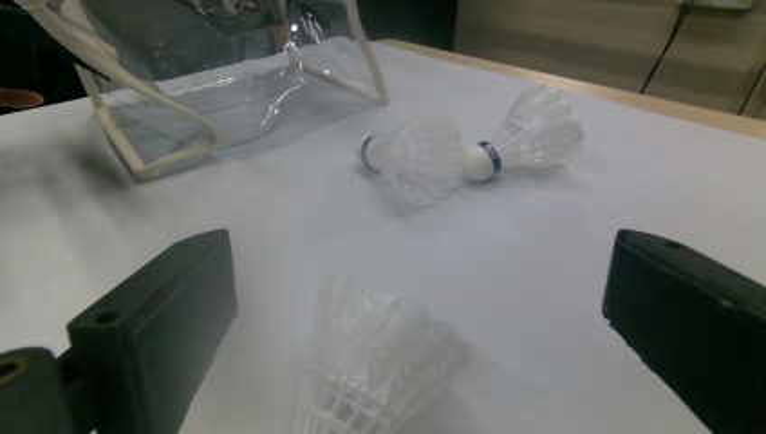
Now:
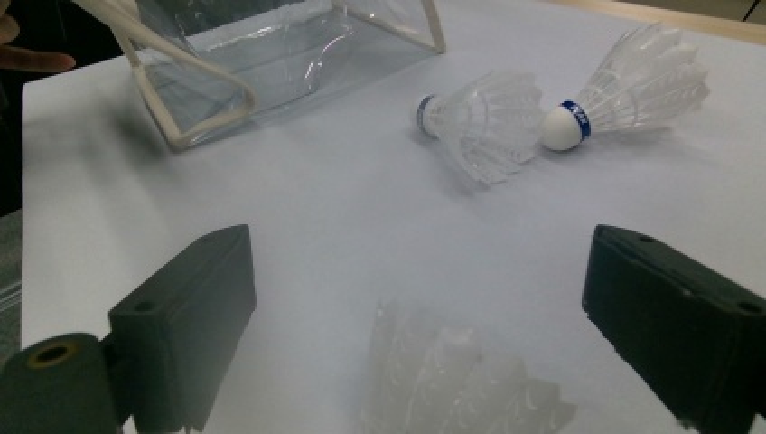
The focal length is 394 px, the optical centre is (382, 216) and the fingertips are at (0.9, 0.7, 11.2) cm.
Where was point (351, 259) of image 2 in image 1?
[303, 267]
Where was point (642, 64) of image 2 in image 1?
[535, 114]
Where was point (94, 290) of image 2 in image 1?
[57, 301]
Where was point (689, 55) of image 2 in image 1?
[567, 108]
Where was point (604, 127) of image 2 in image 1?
[512, 162]
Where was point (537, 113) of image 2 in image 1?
[459, 150]
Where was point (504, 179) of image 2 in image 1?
[434, 203]
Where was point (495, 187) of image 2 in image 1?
[426, 209]
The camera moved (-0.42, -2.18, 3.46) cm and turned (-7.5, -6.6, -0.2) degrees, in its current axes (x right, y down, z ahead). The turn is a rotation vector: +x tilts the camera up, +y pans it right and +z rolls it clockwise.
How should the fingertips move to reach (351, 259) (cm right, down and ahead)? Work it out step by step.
In image 1: (303, 267)
Lens distortion: small
Without the rotation = (303, 267) rotated by (7.5, 6.6, 0.2) degrees = (350, 214)
Disparity in y = 214 - 259 = -45 px
Pixels from centre = 214 - 216 = -2 px
Depth = (focal length · move down - pixels from centre · move ahead) / disparity = (394 · (-2.18) - (-2) · 3.46) / (-45) = (-858.92 - (-6.92)) / (-45) = -852 / (-45) = 18.9 cm
Right of the camera = (x - centre x) · depth / focal length = (351 - 382) · 18.9 / 394 = -1.5 cm
Down from the camera = (y - centre y) · depth / focal length = (259 - 216) · 18.9 / 394 = 2.1 cm
From the fingertips = (right, down, depth) - fingertips = (-1.5, 2.1, 18.9) - (0.9, 0.7, 11.2) = (-2.4, 1.4, 7.7) cm
Between the fingers? no
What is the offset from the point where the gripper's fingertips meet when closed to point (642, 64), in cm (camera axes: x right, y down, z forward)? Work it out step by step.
In image 1: (535, 114)
Lens distortion: small
Without the rotation = (535, 114) rotated by (7.5, 6.6, 0.2) degrees = (599, 50)
Disparity in x = 599 - 642 = -43 px
Pixels from centre = 599 - 382 = 217 px
Depth = (focal length · move right - pixels from centre · move ahead) / disparity = (394 · (-0.42) - 217 · 3.46) / (-43) = (-165.48 - 750.82) / (-43) = -916.3 / (-43) = 21.3 cm
Right of the camera ≈ 14.2 cm
Down from the camera ≈ -8.3 cm
From the fingertips = (right, down, depth) - fingertips = (14.2, -8.3, 21.3) - (0.9, 0.7, 11.2) = (13.3, -9.0, 10.1) cm
Between the fingers? no
